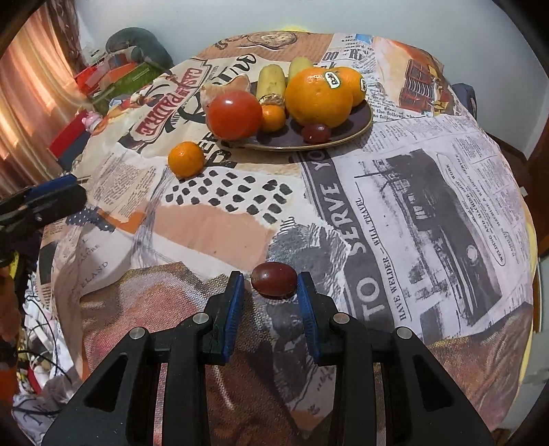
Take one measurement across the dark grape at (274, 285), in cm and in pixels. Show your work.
Actual size: about 2.3 cm
Endpoints: (274, 261), (274, 299)
Size in the image = 299 - 261 = 38 px
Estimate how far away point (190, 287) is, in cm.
12.8
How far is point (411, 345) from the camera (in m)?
0.055
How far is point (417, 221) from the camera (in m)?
0.138
